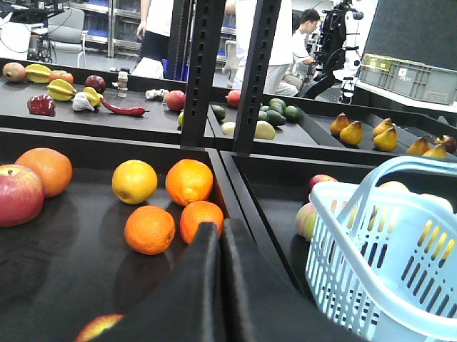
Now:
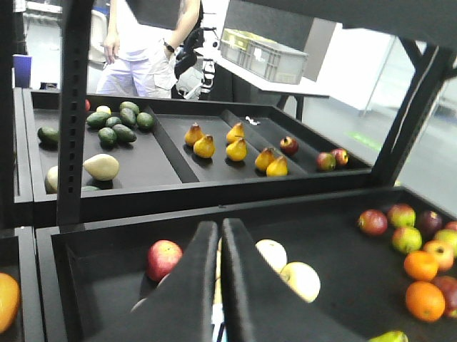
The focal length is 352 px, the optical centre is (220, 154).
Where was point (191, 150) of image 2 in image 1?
[336, 138]
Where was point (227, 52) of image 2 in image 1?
[366, 76]
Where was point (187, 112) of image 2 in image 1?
[330, 113]
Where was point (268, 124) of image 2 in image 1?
[418, 131]
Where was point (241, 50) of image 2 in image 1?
[383, 71]
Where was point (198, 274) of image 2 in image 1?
on the gripper
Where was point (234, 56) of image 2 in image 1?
[375, 79]
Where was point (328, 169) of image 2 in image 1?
out of view
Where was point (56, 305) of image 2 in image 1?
[243, 188]
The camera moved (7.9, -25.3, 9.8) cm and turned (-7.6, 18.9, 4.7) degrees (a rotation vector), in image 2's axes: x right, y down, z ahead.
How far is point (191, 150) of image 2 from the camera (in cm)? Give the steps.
In image 1: (336, 138)
Lens distortion: small
Corrected for the turn = (336, 138) rotated by (7.6, -18.9, -4.7) degrees = (213, 88)
Parallax in y = 88 - 150 = -62 px
Pixels from centre = 88 - 154 = -66 px
Depth = (focal length * move down - pixels from centre * move ahead) / parallax = (352 * (-25.3) - (-66) * 9.8) / (-62) = (-8905.6 - (-646.8)) / (-62) = -8258.8 / (-62) = 133.2 cm
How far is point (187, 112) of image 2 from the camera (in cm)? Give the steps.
In image 1: (330, 113)
Lens distortion: small
Corrected for the turn = (330, 113) rotated by (7.6, -18.9, -4.7) degrees = (206, 63)
Parallax in y = 63 - 112 = -49 px
Pixels from centre = 63 - 154 = -91 px
Depth = (focal length * move down - pixels from centre * move ahead) / parallax = (352 * (-25.3) - (-91) * 9.8) / (-49) = (-8905.6 - (-891.8)) / (-49) = -8013.8 / (-49) = 163.5 cm
